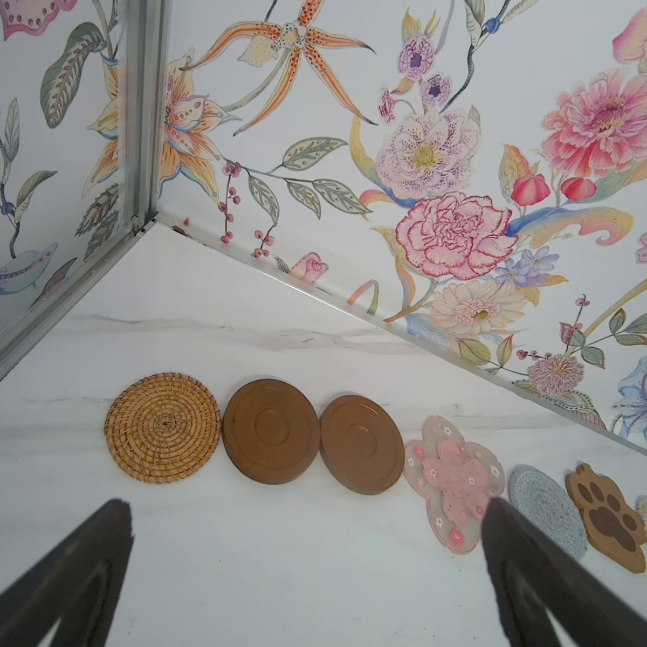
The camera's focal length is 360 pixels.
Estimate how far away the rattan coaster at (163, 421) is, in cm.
35.3
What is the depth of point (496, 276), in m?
0.540
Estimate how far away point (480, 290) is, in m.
0.558
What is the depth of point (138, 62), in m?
0.430
